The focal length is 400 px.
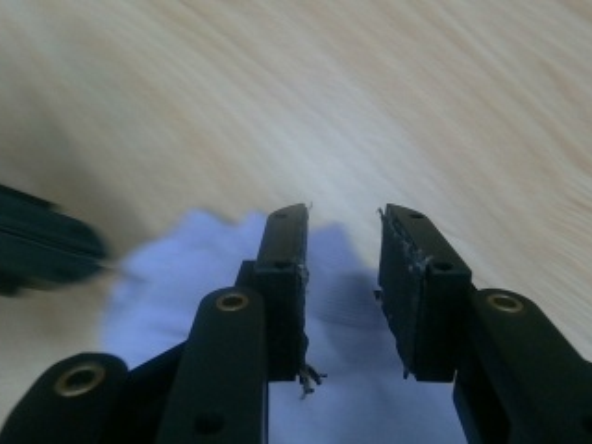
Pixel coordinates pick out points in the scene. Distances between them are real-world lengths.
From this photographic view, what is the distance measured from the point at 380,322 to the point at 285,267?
0.079 m

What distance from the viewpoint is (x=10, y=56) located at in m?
0.185

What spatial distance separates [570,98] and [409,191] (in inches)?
3.53

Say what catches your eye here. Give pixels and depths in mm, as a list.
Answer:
- socks (333, 278): 147 mm

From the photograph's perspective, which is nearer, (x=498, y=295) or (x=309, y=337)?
(x=498, y=295)

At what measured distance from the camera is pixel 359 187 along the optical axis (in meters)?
0.161

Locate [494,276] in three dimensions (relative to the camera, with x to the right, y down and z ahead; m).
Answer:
(0.074, 0.020, 0.147)

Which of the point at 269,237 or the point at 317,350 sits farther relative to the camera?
the point at 317,350

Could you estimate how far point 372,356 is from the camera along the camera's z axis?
0.451ft

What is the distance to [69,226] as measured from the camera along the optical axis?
0.120 metres

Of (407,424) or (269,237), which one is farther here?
(407,424)

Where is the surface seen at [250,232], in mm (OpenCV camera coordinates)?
(-17, 4, 154)

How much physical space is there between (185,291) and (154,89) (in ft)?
0.315

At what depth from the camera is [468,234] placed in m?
0.154

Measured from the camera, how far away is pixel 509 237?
15.3 centimetres

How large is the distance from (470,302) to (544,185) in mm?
118

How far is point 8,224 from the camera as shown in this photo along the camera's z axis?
0.359ft

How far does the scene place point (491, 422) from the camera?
0.063 metres
